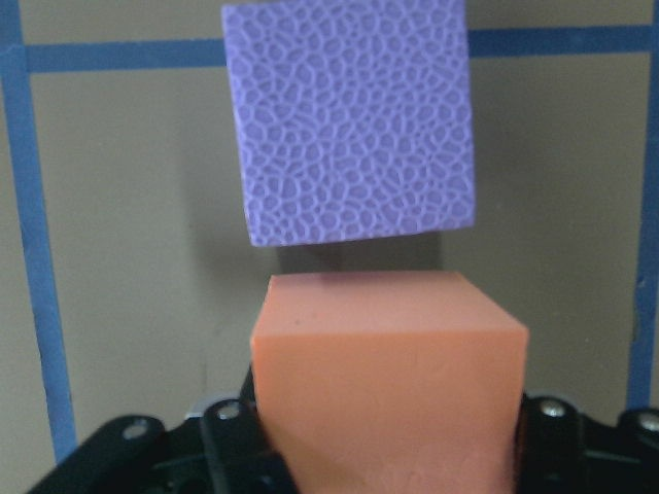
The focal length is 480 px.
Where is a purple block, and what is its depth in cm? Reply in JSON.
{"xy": [351, 87], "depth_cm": 11.8}
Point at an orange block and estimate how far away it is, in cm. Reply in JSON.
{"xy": [389, 373], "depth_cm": 11.3}
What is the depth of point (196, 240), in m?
0.186
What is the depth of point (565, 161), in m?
0.187
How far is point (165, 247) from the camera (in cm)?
18.6
